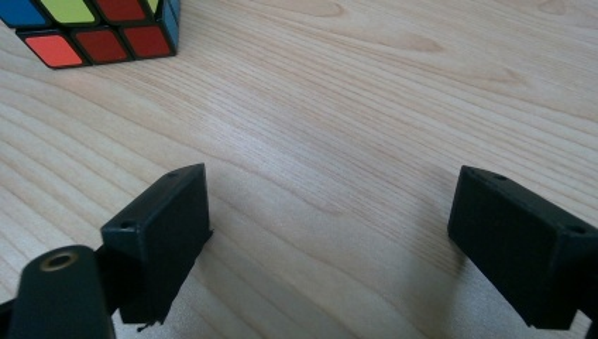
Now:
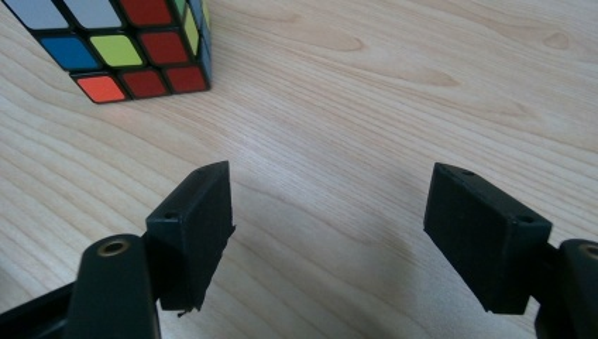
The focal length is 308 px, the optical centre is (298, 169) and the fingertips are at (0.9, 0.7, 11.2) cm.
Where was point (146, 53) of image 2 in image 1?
[98, 8]
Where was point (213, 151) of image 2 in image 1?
[174, 118]
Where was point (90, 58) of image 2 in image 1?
[37, 13]
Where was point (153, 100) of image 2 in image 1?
[113, 66]
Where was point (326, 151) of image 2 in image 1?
[295, 117]
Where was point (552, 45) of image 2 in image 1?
[547, 11]
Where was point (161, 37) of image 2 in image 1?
out of view
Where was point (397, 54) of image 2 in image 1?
[378, 19]
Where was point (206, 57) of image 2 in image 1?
[170, 18]
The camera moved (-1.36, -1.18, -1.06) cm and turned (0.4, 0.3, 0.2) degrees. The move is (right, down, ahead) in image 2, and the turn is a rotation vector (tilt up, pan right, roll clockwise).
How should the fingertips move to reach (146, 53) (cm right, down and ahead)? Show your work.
In image 1: (98, 8)
Lens distortion: small
With the camera's turn undone = (98, 8) rotated by (-0.4, -0.3, -0.2) degrees = (96, 11)
Disparity in x = 96 - 146 = -50 px
Pixels from centre = 96 - 298 = -202 px
Depth = (focal length · move right - pixels from centre · move ahead) / disparity = (308 · (-1.36) - (-202) · (-1.06)) / (-50) = (-418.88 - 214.12) / (-50) = -633 / (-50) = 12.7 cm
Right of the camera = (x - centre x) · depth / focal length = (146 - 298) · 12.7 / 308 = -6.3 cm
Down from the camera = (y - centre y) · depth / focal length = (53 - 169) · 12.7 / 308 = -4.8 cm
From the fingertips = (right, down, depth) - fingertips = (-6.3, -4.8, 12.7) - (0.9, 0.7, 11.2) = (-7.2, -5.5, 1.5) cm
Between the fingers? no
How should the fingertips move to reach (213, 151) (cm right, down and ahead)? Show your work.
In image 1: (174, 118)
Lens distortion: small
With the camera's turn undone = (174, 118) rotated by (-0.4, -0.3, -0.2) degrees = (172, 121)
Disparity in x = 172 - 213 = -41 px
Pixels from centre = 172 - 298 = -126 px
Depth = (focal length · move right - pixels from centre · move ahead) / disparity = (308 · (-1.36) - (-126) · (-1.06)) / (-41) = (-418.88 - 133.56) / (-41) = -552.44 / (-41) = 13.5 cm
Right of the camera = (x - centre x) · depth / focal length = (213 - 298) · 13.5 / 308 = -3.7 cm
Down from the camera = (y - centre y) · depth / focal length = (151 - 169) · 13.5 / 308 = -0.8 cm
From the fingertips = (right, down, depth) - fingertips = (-3.7, -0.8, 13.5) - (0.9, 0.7, 11.2) = (-4.6, -1.5, 2.3) cm
Between the fingers? no
